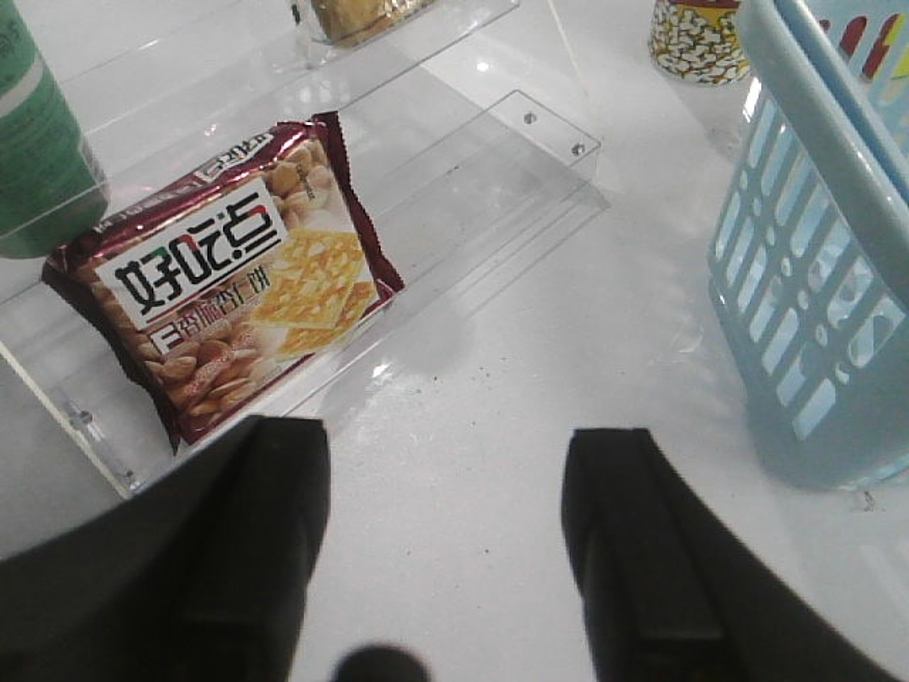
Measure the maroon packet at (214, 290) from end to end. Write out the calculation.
Actual span: about 13.6 cm
Edge pixels: (116, 351), (359, 201)
Span in pixels = sqrt((359 - 116)^2 + (351 - 201)^2) = 286 px
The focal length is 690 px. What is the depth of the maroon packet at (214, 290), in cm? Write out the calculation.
Distance = focal length * actual span / span in pixels = 690 * 13.6 / 286 = 32.8 cm
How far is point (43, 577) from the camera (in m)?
0.069
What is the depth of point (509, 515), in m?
0.353
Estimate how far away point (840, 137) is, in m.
0.243
